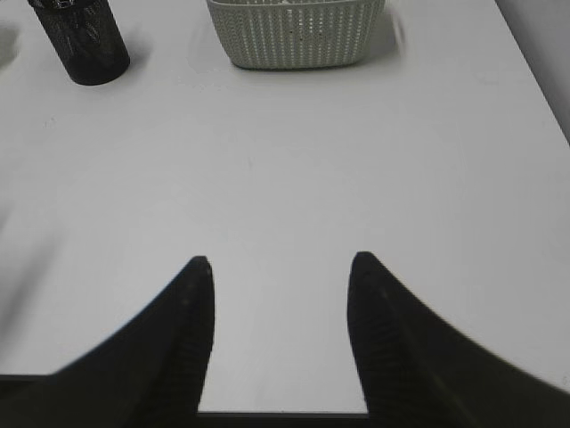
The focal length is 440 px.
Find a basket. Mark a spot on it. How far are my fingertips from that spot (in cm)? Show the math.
Where the fingertips would meet: at (282, 289), depth ≈ 12.1 cm
Basket: at (265, 35), depth ≈ 46.7 cm
Forward = object depth - fingertip depth = 46.7 - 12.1 = 34.6 cm
Right of the fingertips ≈ -2.1 cm
Down from the fingertips ≈ -19.8 cm
Straight-line distance = sqrt(forward^2 + right^2 + down^2) = sqrt(34.6^2 + (-2.1)^2 + (-19.8)^2) = 39.9 cm
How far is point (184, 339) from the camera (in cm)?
8.9
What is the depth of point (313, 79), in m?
0.497
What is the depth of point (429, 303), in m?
0.330
